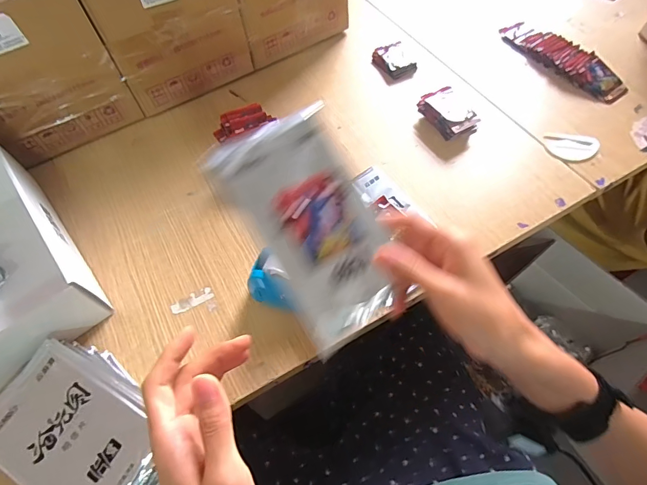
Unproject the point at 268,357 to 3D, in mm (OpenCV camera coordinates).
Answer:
(-62, 129, 444)

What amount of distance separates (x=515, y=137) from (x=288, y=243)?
1.471ft

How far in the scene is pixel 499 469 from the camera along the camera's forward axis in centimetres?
49.1

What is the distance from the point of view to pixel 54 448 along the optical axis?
370mm

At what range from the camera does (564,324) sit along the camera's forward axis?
1104 millimetres

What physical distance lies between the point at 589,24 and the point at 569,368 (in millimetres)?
711

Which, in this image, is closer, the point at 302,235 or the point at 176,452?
the point at 176,452

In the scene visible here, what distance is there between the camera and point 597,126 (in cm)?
59.0

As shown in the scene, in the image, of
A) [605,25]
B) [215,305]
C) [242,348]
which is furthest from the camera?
[605,25]

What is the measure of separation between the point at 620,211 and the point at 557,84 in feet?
1.294

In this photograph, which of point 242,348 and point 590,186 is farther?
point 590,186

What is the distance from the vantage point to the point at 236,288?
491mm

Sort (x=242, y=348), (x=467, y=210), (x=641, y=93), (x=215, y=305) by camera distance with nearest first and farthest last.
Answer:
(x=242, y=348) < (x=215, y=305) < (x=467, y=210) < (x=641, y=93)

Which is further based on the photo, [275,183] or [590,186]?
[590,186]

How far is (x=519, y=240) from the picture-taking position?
50.2cm

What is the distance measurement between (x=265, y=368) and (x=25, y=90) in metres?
0.489

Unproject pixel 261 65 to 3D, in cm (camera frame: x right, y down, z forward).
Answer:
(-10.8, -31.1, 69.4)

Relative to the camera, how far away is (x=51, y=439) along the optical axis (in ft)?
1.229

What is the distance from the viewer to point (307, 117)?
0.333 meters

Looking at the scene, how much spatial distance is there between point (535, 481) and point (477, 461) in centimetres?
6.7

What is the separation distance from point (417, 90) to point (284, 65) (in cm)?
24.4

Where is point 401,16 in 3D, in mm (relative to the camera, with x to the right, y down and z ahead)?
(159, -464, 812)

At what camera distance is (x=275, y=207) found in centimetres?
31.4
